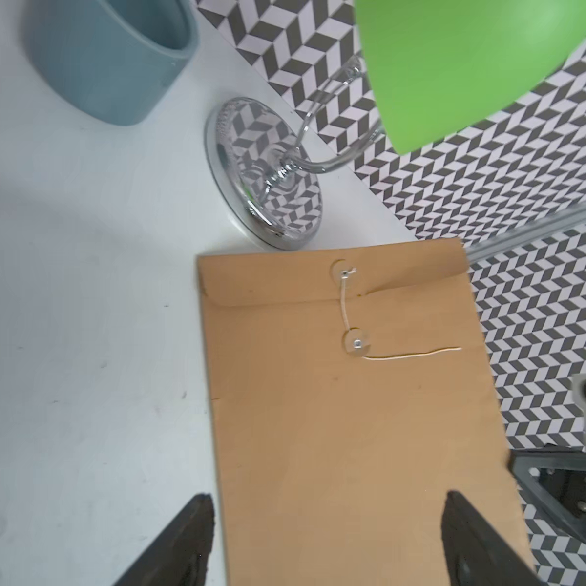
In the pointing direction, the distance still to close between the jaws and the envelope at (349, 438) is 12.6 cm.
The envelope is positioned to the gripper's right.
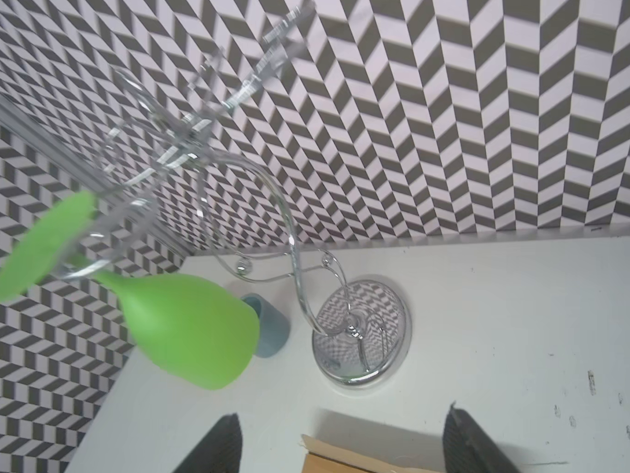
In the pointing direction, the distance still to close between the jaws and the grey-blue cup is 29.7 cm.
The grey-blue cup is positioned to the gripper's left.
